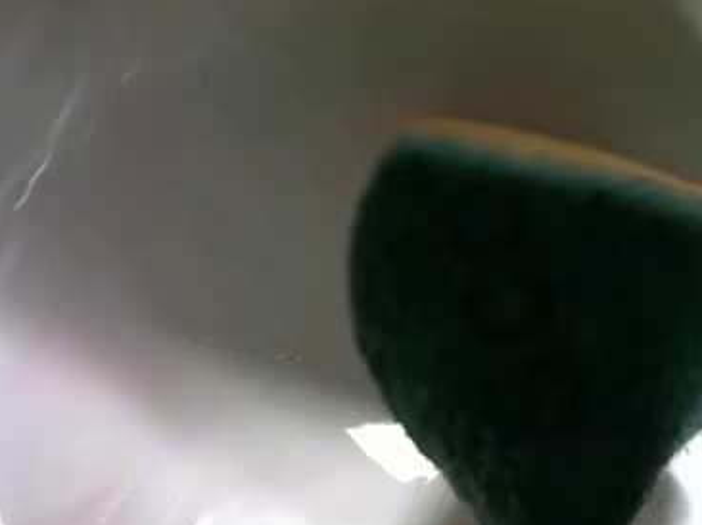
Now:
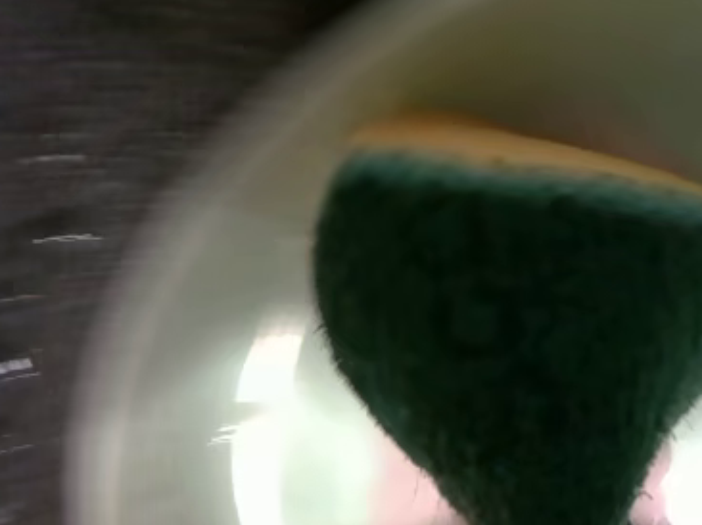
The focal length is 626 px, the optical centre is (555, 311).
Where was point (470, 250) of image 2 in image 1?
moved
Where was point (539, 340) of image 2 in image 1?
moved
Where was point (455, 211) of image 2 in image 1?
moved
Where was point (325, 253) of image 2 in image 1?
on the gripper
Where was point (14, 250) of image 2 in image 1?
out of view
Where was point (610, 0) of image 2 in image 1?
out of view
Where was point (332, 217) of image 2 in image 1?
on the gripper
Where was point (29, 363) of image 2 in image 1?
out of view
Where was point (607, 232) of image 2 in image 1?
moved
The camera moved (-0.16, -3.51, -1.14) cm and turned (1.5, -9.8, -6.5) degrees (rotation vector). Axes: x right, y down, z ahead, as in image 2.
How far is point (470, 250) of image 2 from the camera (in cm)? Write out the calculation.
In image 1: it moved, so can't triangulate
Depth by eye ≈ 6.8 cm
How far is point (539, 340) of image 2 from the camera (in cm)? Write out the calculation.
In image 1: it moved, so can't triangulate
Depth by eye ≈ 6.7 cm
